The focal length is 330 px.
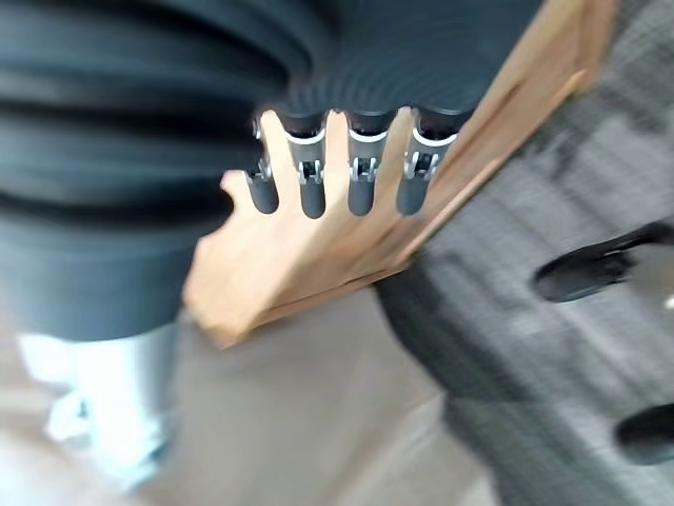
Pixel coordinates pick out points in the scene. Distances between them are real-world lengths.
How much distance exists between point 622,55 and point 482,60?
62.2 centimetres

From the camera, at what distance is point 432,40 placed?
0.207 ft

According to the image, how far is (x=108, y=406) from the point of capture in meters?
0.104

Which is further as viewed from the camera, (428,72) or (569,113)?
(569,113)

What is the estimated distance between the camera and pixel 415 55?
0.215 feet

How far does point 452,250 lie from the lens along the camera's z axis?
63.4 centimetres

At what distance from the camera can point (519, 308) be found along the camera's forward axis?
0.578 meters

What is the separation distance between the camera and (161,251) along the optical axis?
0.062 meters

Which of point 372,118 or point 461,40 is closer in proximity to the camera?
point 461,40

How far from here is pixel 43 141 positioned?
4.3cm

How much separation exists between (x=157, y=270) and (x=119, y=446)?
0.299 feet

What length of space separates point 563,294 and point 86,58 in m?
0.638

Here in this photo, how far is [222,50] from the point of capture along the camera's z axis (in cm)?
4.6

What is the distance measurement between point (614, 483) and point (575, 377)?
0.174 meters

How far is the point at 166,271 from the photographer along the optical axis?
6.9cm

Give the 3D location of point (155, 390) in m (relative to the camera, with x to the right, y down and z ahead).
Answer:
(-0.053, 0.039, 0.106)

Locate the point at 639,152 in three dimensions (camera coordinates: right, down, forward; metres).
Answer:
(0.451, -0.165, 0.467)

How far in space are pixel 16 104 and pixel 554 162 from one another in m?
0.651

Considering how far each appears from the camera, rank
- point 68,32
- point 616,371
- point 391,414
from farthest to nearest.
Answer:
point 616,371
point 391,414
point 68,32

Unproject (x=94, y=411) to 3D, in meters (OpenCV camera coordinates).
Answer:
(-0.072, 0.045, 0.105)

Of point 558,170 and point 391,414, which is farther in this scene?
point 558,170

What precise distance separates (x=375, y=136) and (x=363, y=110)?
0.054 metres

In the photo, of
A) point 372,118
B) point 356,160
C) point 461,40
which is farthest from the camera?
point 356,160
